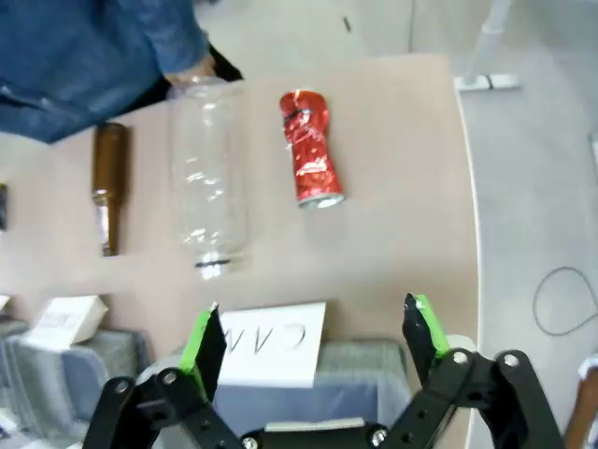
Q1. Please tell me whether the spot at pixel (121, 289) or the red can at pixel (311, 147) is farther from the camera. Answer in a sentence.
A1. In this photo, of the spot at pixel (121, 289) and the red can at pixel (311, 147), the more distant one is the spot at pixel (121, 289).

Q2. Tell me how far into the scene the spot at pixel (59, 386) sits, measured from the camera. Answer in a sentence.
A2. The spot at pixel (59, 386) lies at roughly 40.3 cm from the camera.

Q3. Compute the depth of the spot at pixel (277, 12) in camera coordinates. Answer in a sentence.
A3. The spot at pixel (277, 12) is at a depth of 117.6 cm.

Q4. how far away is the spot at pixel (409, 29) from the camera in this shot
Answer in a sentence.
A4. Relative to the camera, the spot at pixel (409, 29) sits at a depth of 105.5 cm.

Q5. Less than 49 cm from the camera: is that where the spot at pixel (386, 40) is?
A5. nope

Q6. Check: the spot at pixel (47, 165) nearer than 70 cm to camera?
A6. yep

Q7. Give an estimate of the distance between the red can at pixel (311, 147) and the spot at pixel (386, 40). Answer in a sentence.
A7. The distance separating the red can at pixel (311, 147) and the spot at pixel (386, 40) is roughly 97.9 cm.

